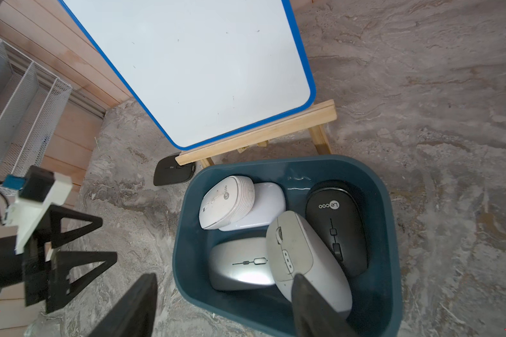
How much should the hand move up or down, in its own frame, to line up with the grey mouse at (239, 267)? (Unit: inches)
The gripper's vertical error to the grey mouse at (239, 267), expressed in its own frame, is 6.1 inches down.
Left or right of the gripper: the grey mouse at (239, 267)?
Pretty sure it's right.
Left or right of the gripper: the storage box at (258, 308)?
Pretty sure it's right.
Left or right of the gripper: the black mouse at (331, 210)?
Pretty sure it's right.
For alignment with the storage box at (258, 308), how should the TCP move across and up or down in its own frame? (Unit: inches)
To center the storage box at (258, 308) on the tool axis, the gripper moves 1.6 inches to the right and 6.6 inches down.
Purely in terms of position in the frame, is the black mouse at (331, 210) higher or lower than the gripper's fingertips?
In the frame, the black mouse at (331, 210) appears higher than the gripper's fingertips.
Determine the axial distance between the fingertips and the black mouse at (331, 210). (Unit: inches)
5.3 inches ahead.
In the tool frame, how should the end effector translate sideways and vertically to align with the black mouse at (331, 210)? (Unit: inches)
It's 4.8 inches to the right and 2.7 inches down in the gripper's frame.
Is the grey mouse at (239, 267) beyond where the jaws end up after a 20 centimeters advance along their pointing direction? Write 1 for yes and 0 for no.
0
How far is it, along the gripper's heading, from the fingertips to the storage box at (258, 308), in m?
Something like 0.091 meters.
